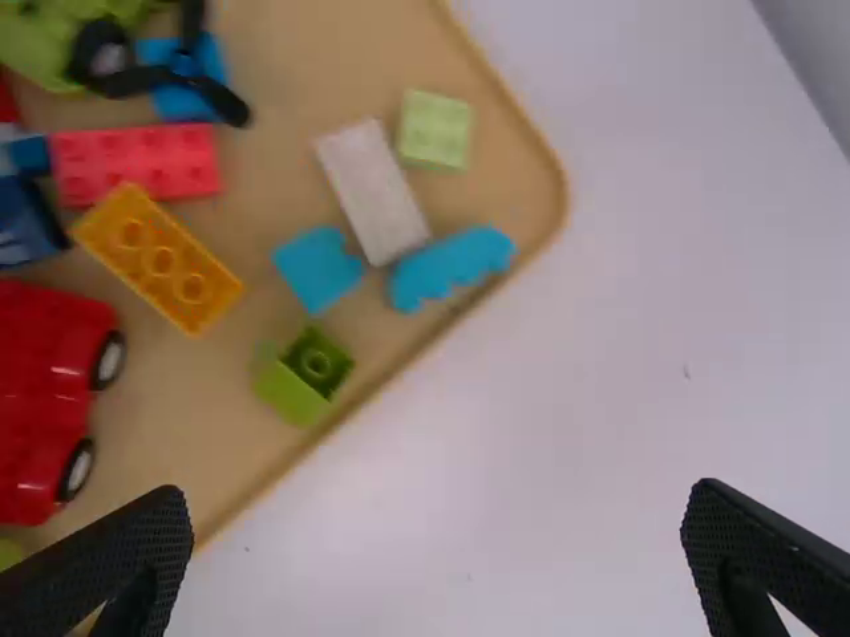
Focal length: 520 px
Which way must you shift to be aligned with the car near column 63, row 344: left or right? Format: JSON Answer: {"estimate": "left"}
I'm trying to aim at the block near column 130, row 235 — tell me the sideways and up/down shift. [cm] Format: JSON Positive means left and up. Answer: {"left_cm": 12.8, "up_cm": 1.1}
